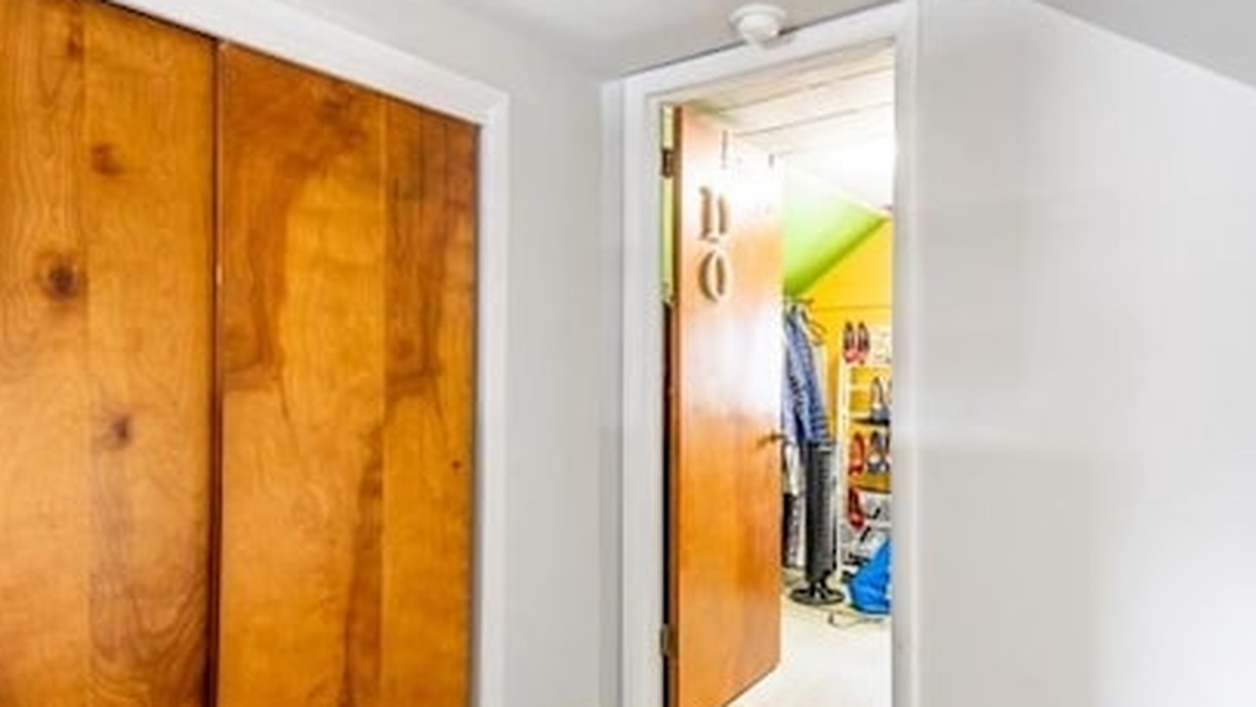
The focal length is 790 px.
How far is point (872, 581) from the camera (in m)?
3.98
